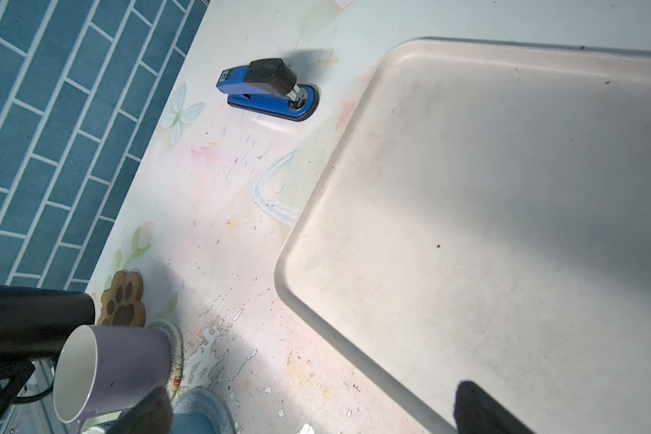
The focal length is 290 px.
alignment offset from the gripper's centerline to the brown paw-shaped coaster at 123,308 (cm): left: 27.8 and down: 20.5
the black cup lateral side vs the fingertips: left
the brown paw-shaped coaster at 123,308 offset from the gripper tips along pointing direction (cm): 28.5
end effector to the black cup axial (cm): 16.6
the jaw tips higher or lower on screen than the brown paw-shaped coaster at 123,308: lower
